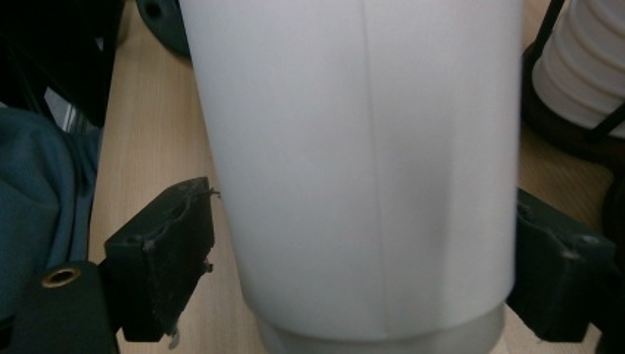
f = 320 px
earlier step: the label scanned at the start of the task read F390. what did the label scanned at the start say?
it said F390
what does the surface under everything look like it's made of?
it looks like light wood or a wood-look laminate.
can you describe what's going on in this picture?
a big pale cup-like object fills the middle of the view, sitting between two dark gripper fingers over a light wooden surface. there's some bluish-green fabric off to the left and a ridged white thing by dark bars at the upper right.
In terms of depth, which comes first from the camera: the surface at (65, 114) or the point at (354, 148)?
point at (354, 148)
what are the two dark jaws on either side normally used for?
gripping and holding things
